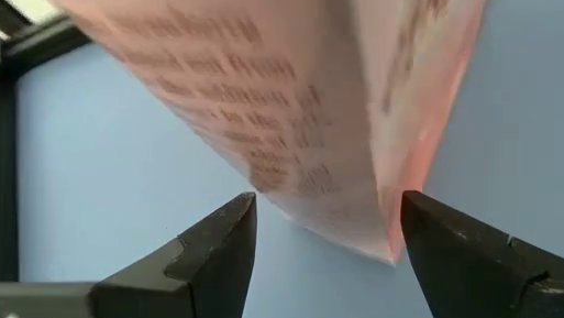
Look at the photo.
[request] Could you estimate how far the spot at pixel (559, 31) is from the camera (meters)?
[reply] 0.172
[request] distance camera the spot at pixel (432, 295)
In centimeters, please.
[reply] 8.6
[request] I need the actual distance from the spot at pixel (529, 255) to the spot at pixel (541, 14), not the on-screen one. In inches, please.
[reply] 6.8
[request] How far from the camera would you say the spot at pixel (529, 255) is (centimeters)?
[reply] 6.4
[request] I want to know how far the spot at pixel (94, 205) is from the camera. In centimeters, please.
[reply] 19.4
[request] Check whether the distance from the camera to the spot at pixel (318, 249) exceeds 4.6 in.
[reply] Yes.
